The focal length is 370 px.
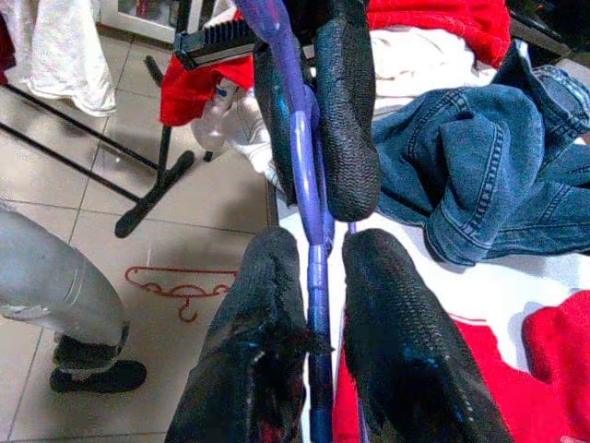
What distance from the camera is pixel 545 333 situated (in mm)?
352

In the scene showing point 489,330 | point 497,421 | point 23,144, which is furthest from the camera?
point 23,144

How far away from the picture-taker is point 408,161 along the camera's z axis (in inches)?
15.42

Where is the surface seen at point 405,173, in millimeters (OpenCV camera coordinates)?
(117, -46, 390)

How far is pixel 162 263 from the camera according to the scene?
0.984 meters

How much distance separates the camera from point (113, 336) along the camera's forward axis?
52.7 cm

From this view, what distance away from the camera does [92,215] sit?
1007 mm

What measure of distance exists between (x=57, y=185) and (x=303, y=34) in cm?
110.6

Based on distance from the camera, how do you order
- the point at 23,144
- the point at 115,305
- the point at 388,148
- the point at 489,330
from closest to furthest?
1. the point at 489,330
2. the point at 388,148
3. the point at 115,305
4. the point at 23,144

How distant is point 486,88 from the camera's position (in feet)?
1.196

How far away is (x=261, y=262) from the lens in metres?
0.082

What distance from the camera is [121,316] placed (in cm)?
54.0

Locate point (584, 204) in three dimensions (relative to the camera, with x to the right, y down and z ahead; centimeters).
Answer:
(28.6, -1.3, 36.5)

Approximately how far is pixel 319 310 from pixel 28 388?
0.901m

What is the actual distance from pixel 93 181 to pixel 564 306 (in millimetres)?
1113

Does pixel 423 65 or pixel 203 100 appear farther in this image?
pixel 203 100

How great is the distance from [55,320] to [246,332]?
0.451 meters

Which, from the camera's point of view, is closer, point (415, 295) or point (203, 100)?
point (415, 295)

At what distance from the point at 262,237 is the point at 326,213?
0.019m

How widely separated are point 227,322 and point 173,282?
3.129 feet

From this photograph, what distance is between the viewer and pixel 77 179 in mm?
1059

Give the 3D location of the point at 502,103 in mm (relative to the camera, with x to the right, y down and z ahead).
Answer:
(202, -109, 358)

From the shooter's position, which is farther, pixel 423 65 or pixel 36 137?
pixel 36 137
